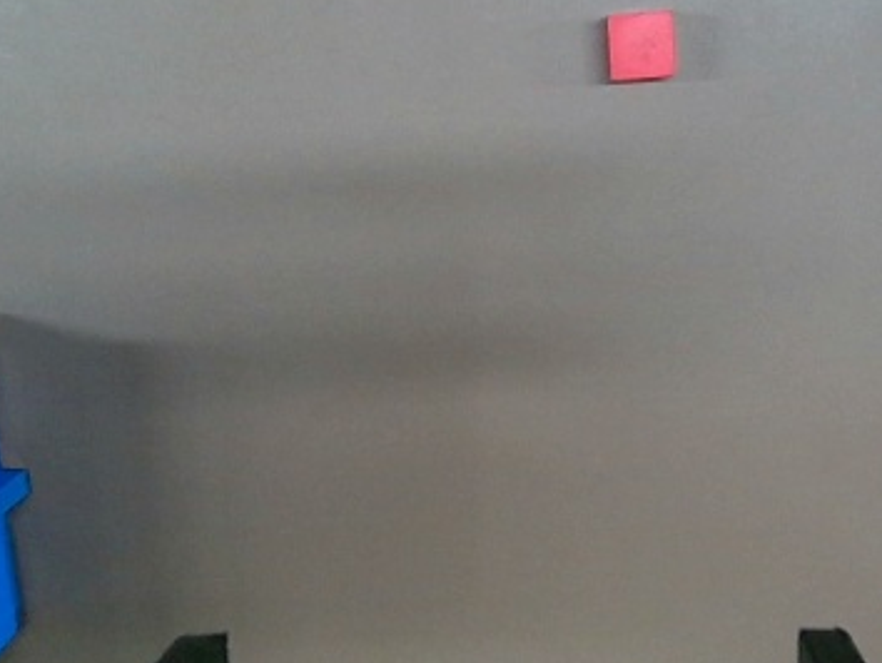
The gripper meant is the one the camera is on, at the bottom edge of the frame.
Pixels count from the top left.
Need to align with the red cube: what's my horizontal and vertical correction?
right by 1.9 inches / up by 6.0 inches
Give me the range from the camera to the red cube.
approximately 20.5 inches
